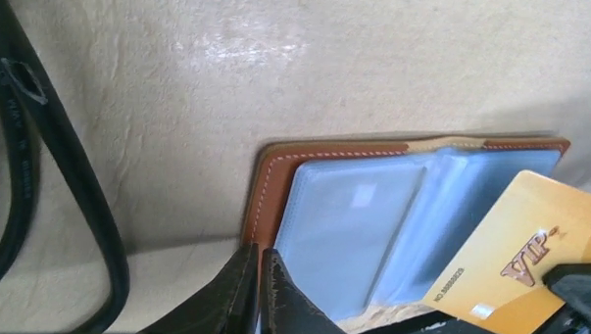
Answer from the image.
Query: Please tell me whether the point at <513, 8> or the point at <199, 34> is farther from the camera.
a: the point at <513, 8>
b: the point at <199, 34>
Result: a
Query: If you measured from the camera, would the point at <94, 159> or the point at <151, 238> be closer?
a: the point at <94, 159>
b: the point at <151, 238>
Result: a
Query: What's the depth to the point at <59, 216>?
a: 11.7 centimeters
b: 7.4 centimeters
Result: a
Query: What's the camera depth reading for the point at <203, 178>?
a: 13.2 centimeters
b: 9.1 centimeters
Result: a
Query: Could you check if the point at <246, 38> is closer to the camera than 5 centimeters?
a: Yes
b: No
Result: b
Query: Length of the straight line joining the point at <151, 238> and the point at <203, 178>?
a: 2.8 centimeters
b: 17.9 centimeters
c: 9.6 centimeters
d: 5.2 centimeters
Result: a
Query: Now find how far the point at <246, 38> is from the point at <199, 34>. Use cm.
Result: 1.3 centimeters
